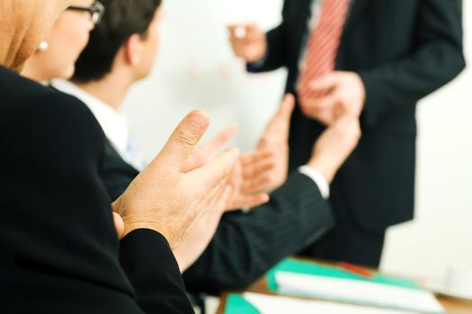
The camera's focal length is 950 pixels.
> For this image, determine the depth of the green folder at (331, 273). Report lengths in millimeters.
1736 millimeters
